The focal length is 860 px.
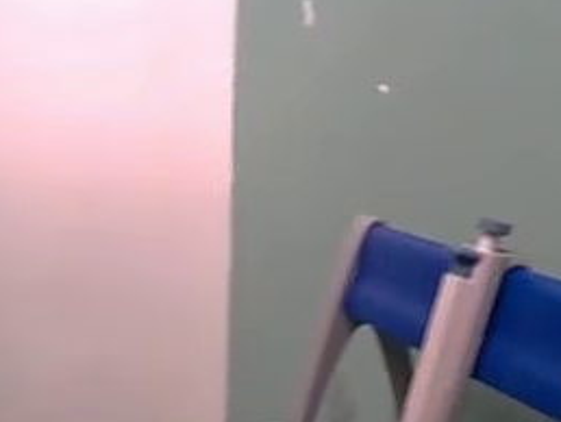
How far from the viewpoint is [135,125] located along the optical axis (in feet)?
3.657

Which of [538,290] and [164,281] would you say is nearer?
[538,290]

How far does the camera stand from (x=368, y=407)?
823 millimetres

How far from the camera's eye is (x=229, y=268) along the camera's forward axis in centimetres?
118.5

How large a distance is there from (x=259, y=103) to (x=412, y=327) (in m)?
0.581

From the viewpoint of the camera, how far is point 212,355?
119.9 cm

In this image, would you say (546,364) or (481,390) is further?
(481,390)

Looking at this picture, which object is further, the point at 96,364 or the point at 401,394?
the point at 96,364

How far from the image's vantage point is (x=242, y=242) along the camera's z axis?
1.143m

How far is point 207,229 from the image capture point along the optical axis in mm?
1165

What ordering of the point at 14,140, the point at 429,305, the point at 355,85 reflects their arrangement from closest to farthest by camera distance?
the point at 429,305 < the point at 355,85 < the point at 14,140

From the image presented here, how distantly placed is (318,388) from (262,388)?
0.467 meters

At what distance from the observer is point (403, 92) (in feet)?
2.485

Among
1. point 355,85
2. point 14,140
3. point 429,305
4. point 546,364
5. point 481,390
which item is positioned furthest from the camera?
point 14,140

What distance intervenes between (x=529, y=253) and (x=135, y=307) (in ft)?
2.220

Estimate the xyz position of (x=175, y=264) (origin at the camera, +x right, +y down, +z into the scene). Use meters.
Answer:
(-0.136, 0.072, 1.160)

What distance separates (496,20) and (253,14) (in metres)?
0.506

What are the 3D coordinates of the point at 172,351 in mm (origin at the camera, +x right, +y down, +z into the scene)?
(-143, 191, 1180)

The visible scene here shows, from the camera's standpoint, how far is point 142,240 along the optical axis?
1.142 m

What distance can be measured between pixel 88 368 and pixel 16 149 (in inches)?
11.51

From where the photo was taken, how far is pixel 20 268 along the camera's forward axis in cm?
110.2

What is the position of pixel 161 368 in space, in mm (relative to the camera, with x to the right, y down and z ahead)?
(-158, 215, 1181)

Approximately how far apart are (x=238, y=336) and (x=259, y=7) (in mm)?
424
